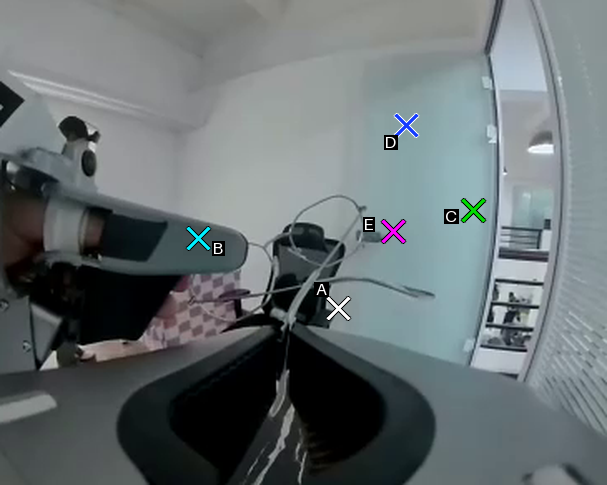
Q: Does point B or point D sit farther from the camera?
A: point D
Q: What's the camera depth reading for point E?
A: 1.71 metres
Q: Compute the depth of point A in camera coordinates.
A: 1.94 metres
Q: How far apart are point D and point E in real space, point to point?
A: 0.76 metres
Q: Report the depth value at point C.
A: 1.47 metres
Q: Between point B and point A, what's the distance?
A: 1.92 metres
